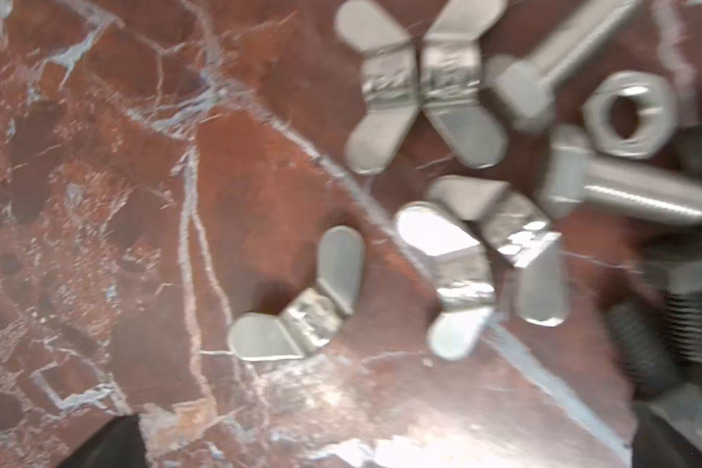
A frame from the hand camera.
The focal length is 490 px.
> Right or left — which way should the gripper go to back away from the silver screw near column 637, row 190?
(A) left (B) right
(A) left
> In the direction the gripper is pointing, would moving 0.1 m leave the fingertips short of the silver screw?
(A) No (B) Yes
(A) No
> In the image, which vertical direction moves the gripper away from the silver screw?
(A) up (B) down
(B) down
